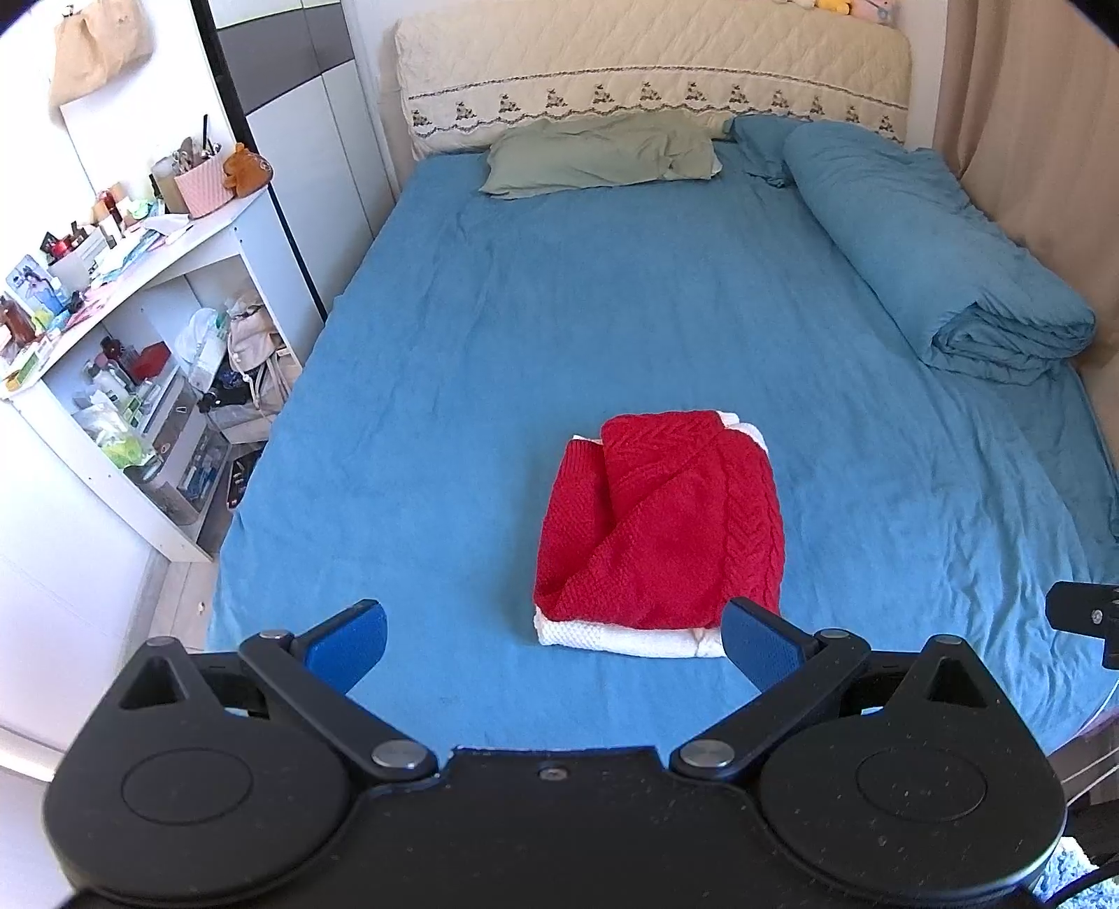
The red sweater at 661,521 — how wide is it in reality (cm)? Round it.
Just about 28 cm.
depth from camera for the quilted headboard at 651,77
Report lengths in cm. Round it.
It's roughly 127 cm from the lens.
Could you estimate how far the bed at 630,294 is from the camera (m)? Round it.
Depth: 0.93 m.
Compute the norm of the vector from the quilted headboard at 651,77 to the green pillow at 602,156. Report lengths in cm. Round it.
I'd say 44 cm.
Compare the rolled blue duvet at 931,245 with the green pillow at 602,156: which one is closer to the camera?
That's the rolled blue duvet.
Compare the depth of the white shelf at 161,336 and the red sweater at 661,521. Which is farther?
That would be the white shelf.
